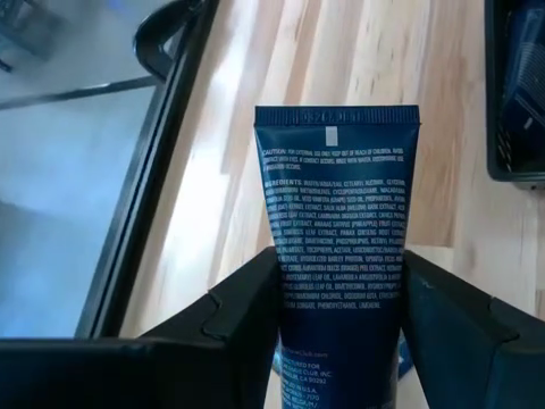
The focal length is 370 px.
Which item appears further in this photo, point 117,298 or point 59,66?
point 59,66

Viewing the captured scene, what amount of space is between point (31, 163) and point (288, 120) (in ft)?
9.551

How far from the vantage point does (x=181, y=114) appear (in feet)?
1.311

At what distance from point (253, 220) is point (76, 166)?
7.330 ft

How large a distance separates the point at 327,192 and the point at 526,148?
0.579ft

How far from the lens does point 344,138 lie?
0.310 feet

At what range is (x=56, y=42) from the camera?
303.4 cm

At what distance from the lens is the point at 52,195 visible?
225.0cm

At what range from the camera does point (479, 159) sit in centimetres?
22.5

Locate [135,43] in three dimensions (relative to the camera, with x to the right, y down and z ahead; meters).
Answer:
(-0.152, -0.180, 0.424)

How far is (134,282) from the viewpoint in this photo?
355mm

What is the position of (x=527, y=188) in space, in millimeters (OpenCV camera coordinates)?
(149, -10, 201)

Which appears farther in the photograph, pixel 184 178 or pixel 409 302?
pixel 184 178

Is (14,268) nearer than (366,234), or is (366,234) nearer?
(366,234)

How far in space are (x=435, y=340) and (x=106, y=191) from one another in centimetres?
210.3

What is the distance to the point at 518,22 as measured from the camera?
207 millimetres

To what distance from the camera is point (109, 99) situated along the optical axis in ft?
7.539

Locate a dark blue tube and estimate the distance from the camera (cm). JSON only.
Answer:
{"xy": [337, 216], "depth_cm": 9.0}
